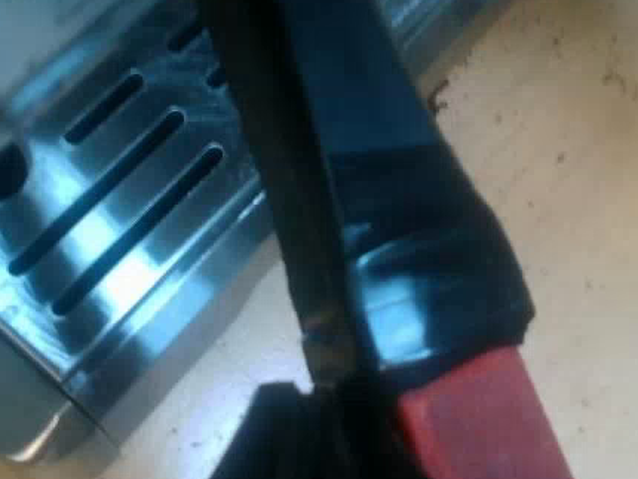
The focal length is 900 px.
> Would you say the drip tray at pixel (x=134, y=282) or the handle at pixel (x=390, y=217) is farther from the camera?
drip tray
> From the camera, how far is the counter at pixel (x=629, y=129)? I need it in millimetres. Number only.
381
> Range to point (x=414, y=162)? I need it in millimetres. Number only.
113
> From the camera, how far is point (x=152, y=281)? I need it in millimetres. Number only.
249
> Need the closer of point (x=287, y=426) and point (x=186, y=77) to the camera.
point (x=287, y=426)
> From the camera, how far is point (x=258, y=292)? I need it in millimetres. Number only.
317
